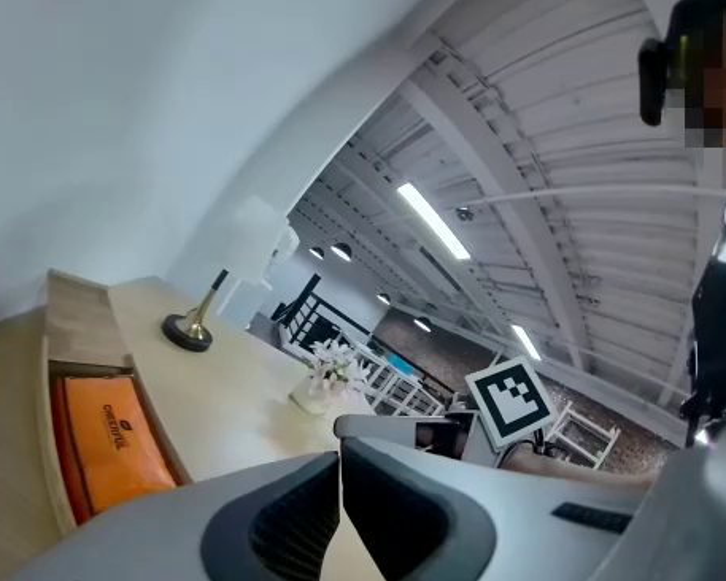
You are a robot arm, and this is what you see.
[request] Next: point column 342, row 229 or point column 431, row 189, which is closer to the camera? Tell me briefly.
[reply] Point column 431, row 189.
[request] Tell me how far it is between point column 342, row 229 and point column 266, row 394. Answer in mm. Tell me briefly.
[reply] Close to 4533 mm.
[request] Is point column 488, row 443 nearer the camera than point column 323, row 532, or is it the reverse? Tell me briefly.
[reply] That's point column 323, row 532.
